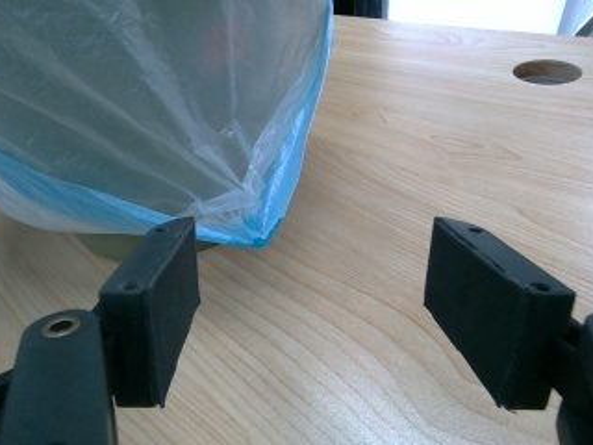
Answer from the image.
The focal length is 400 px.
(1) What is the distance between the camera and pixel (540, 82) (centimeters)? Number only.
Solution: 34.8
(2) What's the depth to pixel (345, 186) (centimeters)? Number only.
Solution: 26.7
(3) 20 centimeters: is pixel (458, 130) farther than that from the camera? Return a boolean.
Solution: true
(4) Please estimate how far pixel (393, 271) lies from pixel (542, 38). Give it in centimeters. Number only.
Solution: 33.5
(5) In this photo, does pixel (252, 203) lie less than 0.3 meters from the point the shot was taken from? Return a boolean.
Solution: true
